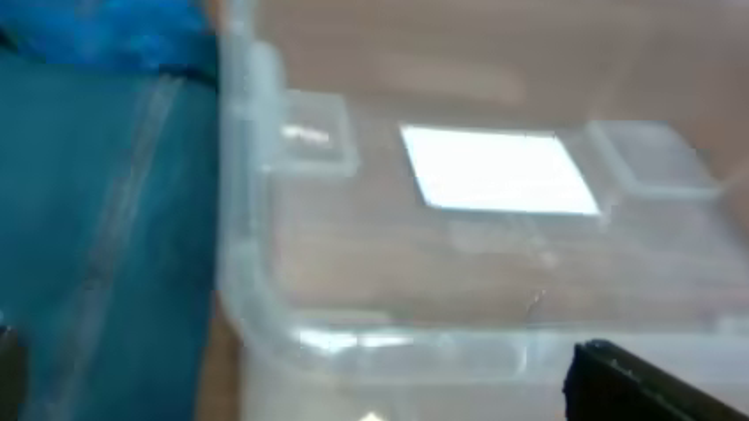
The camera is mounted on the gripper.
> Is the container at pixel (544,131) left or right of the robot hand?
right
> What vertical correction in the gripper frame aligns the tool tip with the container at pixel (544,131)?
10.2 centimeters down
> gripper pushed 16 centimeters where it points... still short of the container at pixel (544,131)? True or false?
True
